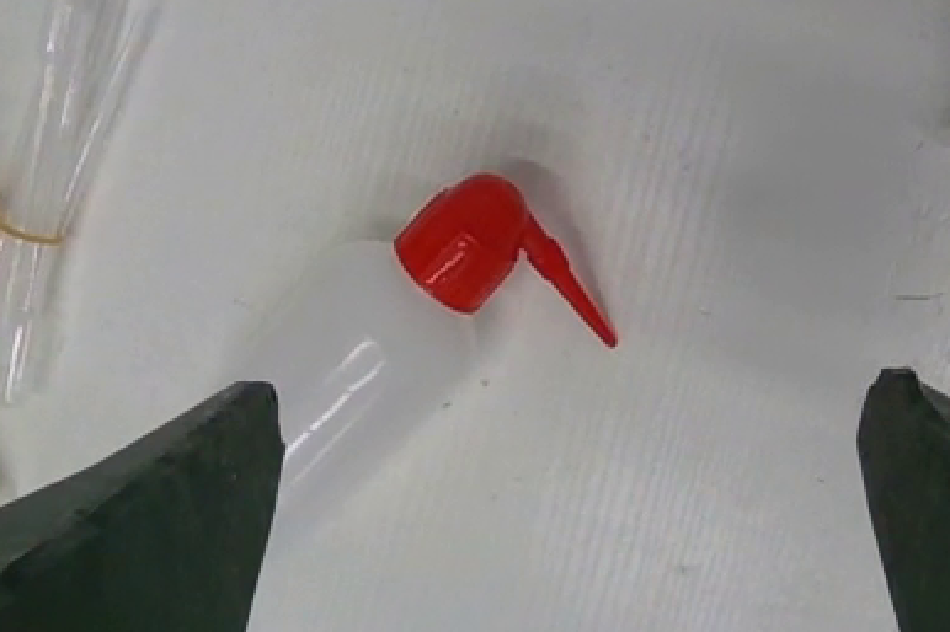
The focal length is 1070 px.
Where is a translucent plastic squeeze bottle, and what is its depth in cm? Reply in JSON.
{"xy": [365, 355], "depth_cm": 32.2}
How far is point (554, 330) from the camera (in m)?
0.358
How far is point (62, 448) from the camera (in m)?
0.419
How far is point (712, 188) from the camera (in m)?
0.338
